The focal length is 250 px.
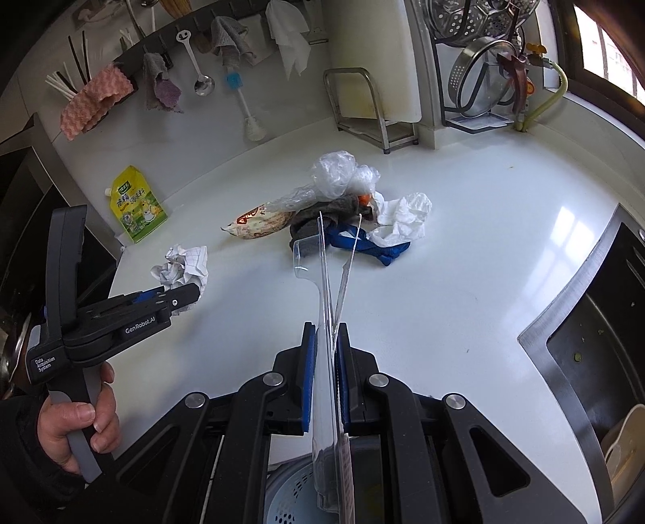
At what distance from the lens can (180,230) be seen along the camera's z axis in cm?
45.0

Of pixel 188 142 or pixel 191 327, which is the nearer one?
pixel 191 327

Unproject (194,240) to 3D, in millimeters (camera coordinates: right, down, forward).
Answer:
(-235, -64, 404)

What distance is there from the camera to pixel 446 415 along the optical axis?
5.8 centimetres

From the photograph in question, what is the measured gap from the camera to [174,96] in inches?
12.28

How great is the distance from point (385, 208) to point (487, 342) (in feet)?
0.62

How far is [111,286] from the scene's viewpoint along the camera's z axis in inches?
16.83

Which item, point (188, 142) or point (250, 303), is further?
point (188, 142)

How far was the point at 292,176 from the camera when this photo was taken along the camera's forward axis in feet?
1.44

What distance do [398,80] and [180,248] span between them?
14.31 inches

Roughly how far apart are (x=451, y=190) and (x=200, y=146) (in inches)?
20.75

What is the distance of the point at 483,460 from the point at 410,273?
208mm

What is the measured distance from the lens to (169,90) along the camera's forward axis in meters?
0.30

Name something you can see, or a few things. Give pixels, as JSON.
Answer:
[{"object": "flat clear plastic blister pack", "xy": [325, 283]}, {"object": "perforated basket", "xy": [289, 499]}, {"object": "sink", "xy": [597, 343]}]

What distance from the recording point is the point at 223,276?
1.041 feet

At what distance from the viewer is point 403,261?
0.829 feet

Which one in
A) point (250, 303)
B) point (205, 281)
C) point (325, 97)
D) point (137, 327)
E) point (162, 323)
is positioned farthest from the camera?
point (325, 97)

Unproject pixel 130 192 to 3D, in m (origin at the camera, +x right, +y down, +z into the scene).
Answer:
(-0.474, -0.203, 0.447)
